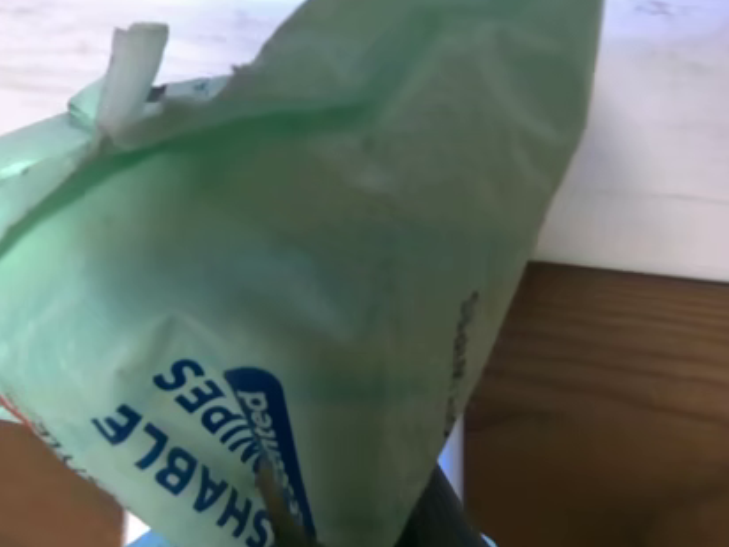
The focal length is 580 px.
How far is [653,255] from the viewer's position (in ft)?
0.849

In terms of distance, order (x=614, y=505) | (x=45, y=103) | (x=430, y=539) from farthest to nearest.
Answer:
(x=614, y=505), (x=45, y=103), (x=430, y=539)

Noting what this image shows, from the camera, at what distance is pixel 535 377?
0.798ft

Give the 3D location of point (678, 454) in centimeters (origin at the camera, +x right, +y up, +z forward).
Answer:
(12.0, -7.0, 23.3)

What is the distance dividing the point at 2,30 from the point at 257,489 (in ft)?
0.603

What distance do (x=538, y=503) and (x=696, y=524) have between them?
0.057 m

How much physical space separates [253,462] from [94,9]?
0.522 feet

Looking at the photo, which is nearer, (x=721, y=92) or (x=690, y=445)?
(x=721, y=92)

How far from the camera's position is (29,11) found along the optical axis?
0.543 feet

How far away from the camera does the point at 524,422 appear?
23.5 cm

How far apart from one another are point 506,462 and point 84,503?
16.2cm

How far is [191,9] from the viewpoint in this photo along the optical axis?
0.529ft

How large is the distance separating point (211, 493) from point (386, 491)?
21 millimetres

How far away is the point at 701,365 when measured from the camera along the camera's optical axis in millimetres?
251

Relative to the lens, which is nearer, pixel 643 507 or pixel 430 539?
pixel 430 539

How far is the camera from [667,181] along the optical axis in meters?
0.218

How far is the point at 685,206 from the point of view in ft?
0.753

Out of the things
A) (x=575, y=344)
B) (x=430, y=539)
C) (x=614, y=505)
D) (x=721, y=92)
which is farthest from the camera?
(x=575, y=344)

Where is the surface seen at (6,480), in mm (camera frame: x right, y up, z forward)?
(-139, -81, 208)

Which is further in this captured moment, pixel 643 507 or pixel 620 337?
pixel 620 337

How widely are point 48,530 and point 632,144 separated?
9.80 inches

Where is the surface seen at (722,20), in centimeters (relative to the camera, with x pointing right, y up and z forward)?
(9.3, 6.6, 15.9)

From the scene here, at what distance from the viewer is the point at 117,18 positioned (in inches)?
6.53
